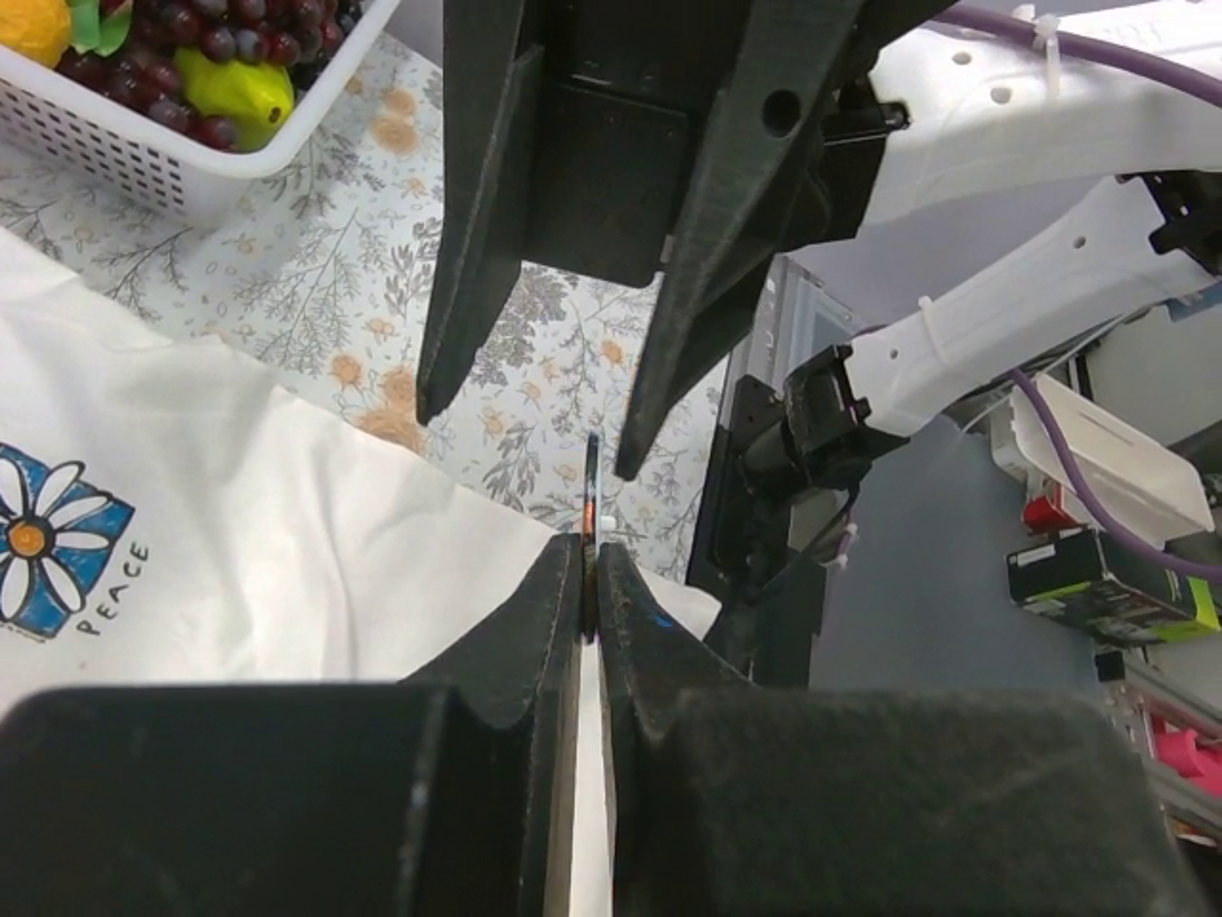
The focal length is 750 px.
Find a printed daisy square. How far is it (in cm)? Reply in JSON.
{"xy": [62, 526], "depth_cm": 36.9}
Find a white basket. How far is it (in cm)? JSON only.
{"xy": [52, 115], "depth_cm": 39.7}
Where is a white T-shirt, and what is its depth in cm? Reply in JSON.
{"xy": [205, 530], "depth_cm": 39.9}
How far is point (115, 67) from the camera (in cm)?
42.2
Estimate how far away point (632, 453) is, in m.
0.154
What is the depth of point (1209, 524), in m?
0.836
